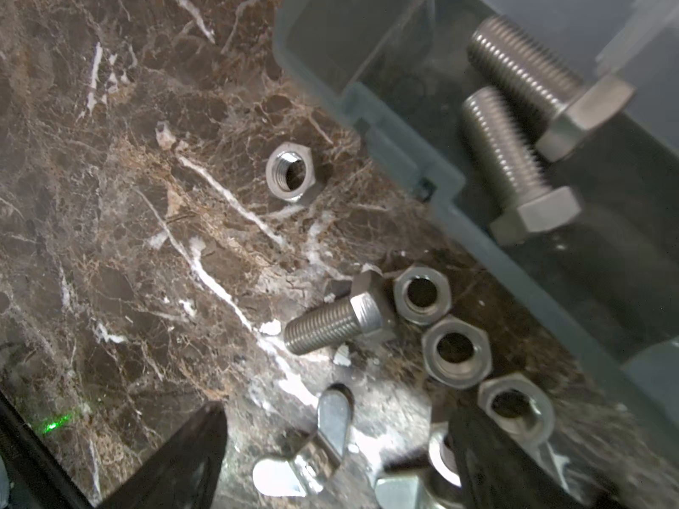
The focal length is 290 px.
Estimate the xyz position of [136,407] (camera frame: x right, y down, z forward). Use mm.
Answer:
(-127, 90, 179)

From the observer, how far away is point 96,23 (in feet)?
0.587

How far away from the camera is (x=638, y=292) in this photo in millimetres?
97

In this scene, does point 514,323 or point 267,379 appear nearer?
point 514,323

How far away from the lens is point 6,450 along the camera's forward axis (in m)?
0.212

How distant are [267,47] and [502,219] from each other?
13.2 cm

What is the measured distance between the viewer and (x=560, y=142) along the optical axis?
8.7 centimetres

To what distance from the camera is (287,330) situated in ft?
0.438

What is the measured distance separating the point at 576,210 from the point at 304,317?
0.336ft

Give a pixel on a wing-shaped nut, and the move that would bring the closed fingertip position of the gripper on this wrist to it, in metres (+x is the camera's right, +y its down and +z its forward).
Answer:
(311, 444), offset (-0.011, 0.028, 0.031)

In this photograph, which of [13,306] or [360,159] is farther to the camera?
[13,306]

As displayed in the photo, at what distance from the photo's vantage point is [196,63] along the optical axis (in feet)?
0.510

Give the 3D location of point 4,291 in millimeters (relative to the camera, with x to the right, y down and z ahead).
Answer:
(-259, 27, 221)

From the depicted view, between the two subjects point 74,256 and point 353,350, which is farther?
point 74,256

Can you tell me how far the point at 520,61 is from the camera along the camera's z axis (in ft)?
0.301

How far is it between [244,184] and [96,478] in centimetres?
21.5

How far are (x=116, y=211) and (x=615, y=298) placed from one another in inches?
9.88

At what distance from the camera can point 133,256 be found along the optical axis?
0.175 metres

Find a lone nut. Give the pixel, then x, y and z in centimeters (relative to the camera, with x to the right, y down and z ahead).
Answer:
(291, 172), at (-2.3, -3.7, 13.9)
